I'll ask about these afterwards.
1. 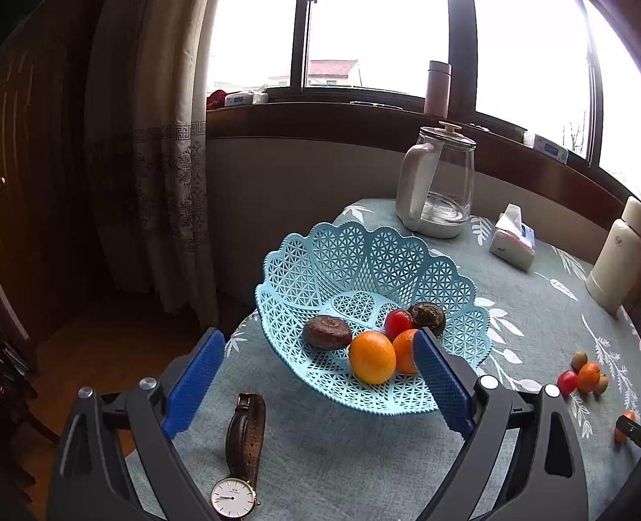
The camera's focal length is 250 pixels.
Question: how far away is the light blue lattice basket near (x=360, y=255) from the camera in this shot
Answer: 29.3 centimeters

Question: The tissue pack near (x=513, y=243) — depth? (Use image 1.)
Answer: 35.8 centimeters

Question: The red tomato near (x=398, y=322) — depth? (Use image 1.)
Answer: 22.0 centimeters

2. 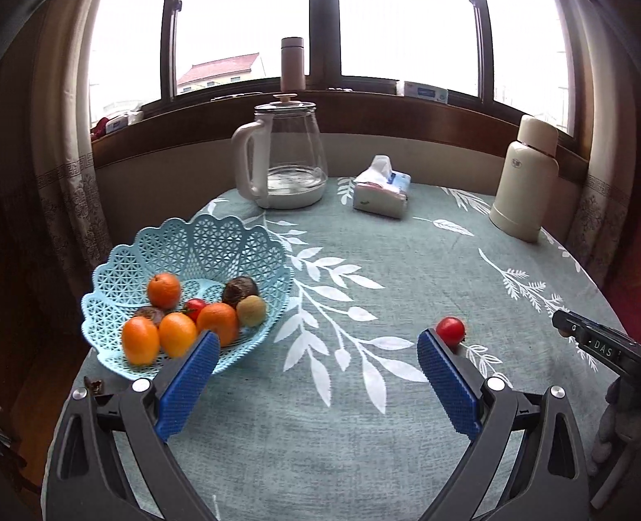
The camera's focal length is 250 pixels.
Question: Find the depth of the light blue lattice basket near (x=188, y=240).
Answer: 28.3 centimeters

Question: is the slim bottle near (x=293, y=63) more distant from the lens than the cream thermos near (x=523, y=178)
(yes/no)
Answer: yes

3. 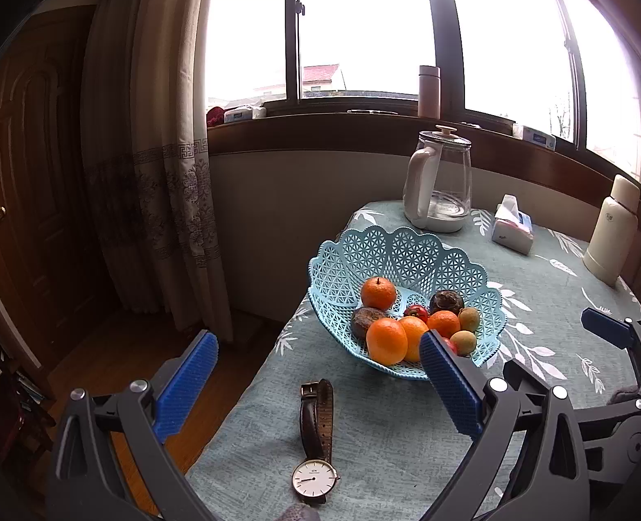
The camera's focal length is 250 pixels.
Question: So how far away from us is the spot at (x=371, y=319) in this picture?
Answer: 23.9 centimeters

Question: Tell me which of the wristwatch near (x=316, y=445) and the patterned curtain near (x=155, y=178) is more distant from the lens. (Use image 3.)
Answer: the patterned curtain

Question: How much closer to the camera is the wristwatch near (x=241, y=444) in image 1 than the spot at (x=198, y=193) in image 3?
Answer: 65.9 centimeters

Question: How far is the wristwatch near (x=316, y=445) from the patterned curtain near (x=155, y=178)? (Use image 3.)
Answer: 98.5 centimeters

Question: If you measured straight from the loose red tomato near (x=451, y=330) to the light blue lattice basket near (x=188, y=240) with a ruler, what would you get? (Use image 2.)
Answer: 30.9 centimeters

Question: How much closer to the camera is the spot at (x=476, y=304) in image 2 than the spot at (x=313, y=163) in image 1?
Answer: 44.7 centimeters

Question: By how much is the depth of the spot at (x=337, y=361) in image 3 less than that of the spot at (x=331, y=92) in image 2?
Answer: 31.1 centimeters

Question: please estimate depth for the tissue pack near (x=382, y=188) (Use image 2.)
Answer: 41.0 centimeters

